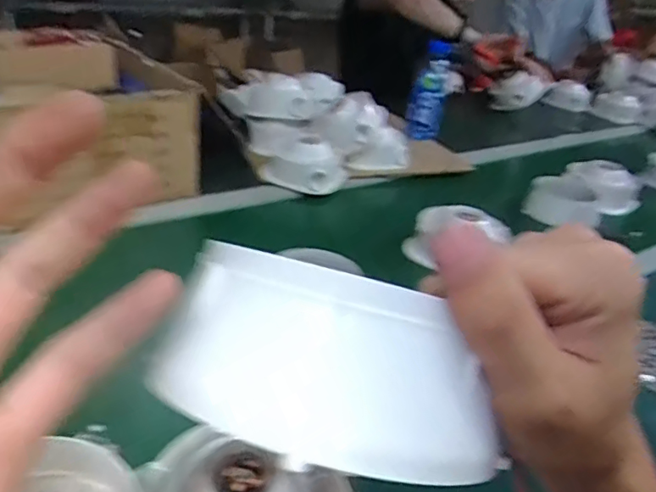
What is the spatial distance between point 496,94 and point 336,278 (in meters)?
1.423

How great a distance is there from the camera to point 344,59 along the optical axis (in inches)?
67.16

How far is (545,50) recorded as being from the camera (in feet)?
6.965

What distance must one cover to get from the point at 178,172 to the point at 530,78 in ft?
3.204

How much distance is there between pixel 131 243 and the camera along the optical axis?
2.419 feet

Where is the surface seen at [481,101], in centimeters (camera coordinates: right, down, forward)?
(43.2, -40.5, 152.1)

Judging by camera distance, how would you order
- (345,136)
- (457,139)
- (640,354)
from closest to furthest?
1. (640,354)
2. (345,136)
3. (457,139)

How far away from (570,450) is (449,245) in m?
0.076

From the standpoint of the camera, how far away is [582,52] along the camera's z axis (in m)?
1.963

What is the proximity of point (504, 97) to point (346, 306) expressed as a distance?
4.562 feet

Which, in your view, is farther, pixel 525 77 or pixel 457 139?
pixel 457 139

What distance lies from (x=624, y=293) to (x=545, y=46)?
2.231 m

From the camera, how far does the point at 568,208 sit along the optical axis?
3.318 feet

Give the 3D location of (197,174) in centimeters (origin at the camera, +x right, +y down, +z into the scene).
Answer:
(-20.4, -11.1, 84.3)

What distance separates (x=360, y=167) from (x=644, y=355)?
0.579 m

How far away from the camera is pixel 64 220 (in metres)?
0.149

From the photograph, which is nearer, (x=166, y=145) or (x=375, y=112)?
(x=166, y=145)

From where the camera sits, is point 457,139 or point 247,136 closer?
point 247,136

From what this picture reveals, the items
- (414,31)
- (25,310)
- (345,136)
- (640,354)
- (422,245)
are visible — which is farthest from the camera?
(414,31)

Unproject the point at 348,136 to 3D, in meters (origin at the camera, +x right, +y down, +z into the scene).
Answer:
(0.037, -0.194, 0.964)

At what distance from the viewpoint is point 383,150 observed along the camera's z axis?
3.363 ft

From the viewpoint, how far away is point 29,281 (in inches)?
5.86

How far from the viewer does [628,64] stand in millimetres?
1624
